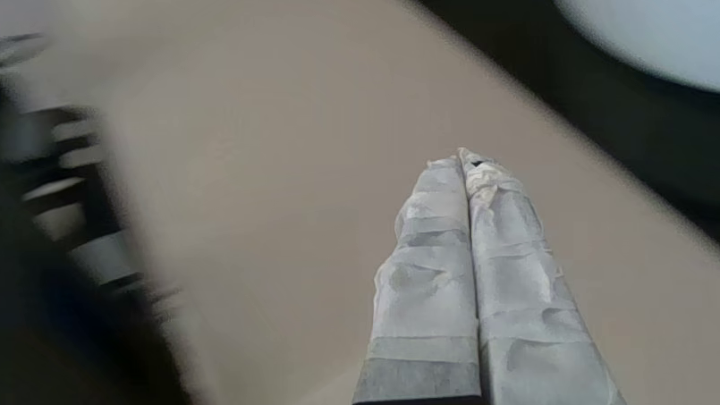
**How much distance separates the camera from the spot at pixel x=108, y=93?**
540 mm

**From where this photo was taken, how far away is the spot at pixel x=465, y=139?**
369 mm

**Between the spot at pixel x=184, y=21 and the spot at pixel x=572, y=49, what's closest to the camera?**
the spot at pixel x=572, y=49

